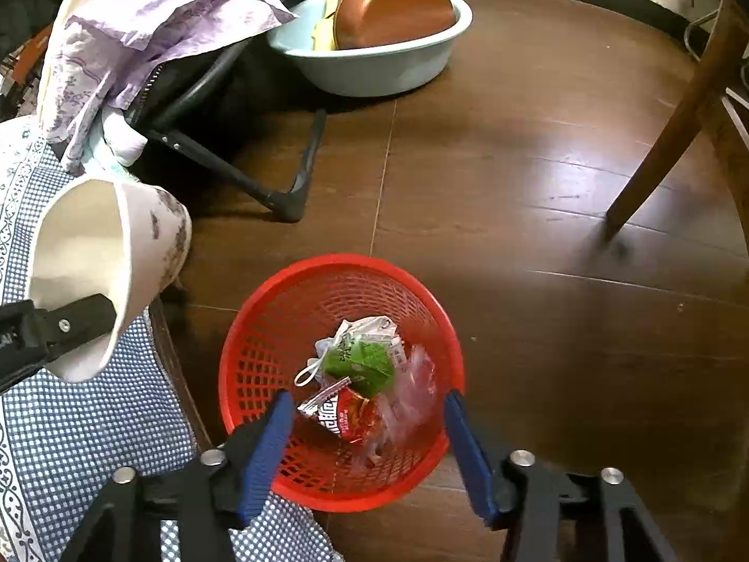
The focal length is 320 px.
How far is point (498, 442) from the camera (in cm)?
8.5
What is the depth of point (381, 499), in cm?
20.9
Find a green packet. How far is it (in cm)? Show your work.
Position in the image: (363, 360)
Endpoints: (351, 380), (374, 342)
Size in the image = √((374 − 351)² + (380 − 342)²) = 44 px
Physical size ≈ 4.5 cm
Distance from the camera = focal length × physical size ÷ size in the image = 320 × 4.5 ÷ 44 = 32.7 cm
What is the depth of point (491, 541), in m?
0.325
